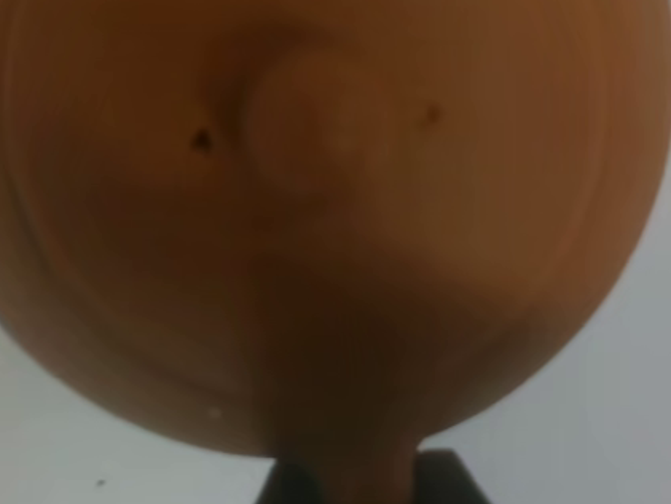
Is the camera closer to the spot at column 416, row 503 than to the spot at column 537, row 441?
Yes.
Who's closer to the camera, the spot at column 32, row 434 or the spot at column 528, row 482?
The spot at column 32, row 434.
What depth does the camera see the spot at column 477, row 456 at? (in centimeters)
49.1 cm.
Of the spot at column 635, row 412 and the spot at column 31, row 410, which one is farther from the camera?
The spot at column 635, row 412.
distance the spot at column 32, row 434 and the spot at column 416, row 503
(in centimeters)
14.4 cm.
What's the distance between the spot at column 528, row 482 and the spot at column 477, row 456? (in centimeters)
2.8 cm.
